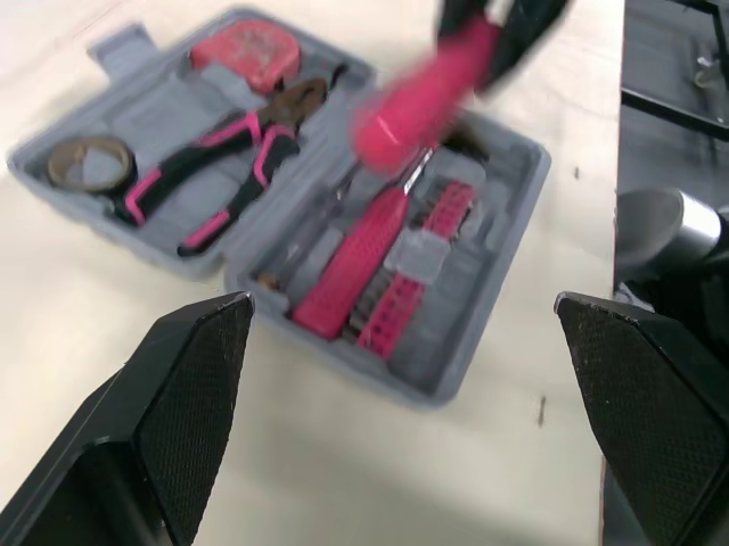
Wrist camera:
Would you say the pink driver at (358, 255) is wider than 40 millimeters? no
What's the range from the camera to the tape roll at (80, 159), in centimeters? Approximately 23.4 centimeters.
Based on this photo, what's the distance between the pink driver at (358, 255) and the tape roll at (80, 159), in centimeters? Roughly 15.5 centimeters.
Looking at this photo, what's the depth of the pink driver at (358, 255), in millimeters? 221 millimeters from the camera.
